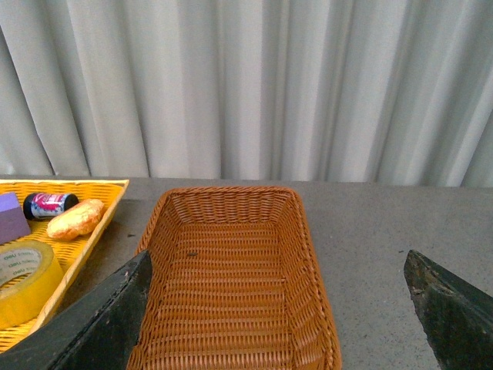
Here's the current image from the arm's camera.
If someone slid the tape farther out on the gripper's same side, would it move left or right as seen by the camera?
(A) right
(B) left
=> (B)
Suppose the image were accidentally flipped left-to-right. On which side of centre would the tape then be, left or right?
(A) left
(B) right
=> (B)
